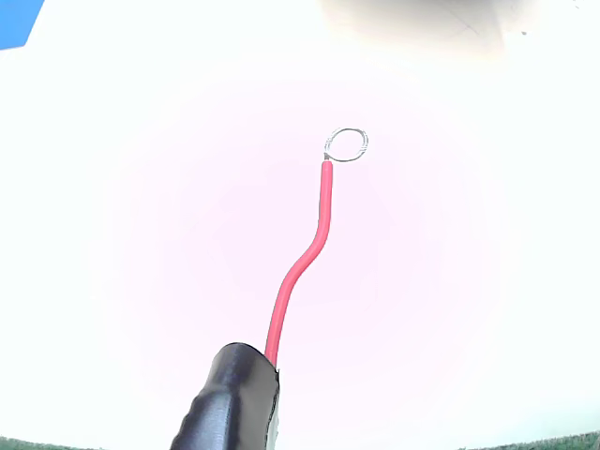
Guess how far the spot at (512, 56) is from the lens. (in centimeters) 28.8cm.
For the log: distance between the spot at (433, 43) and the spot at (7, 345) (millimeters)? 237mm.
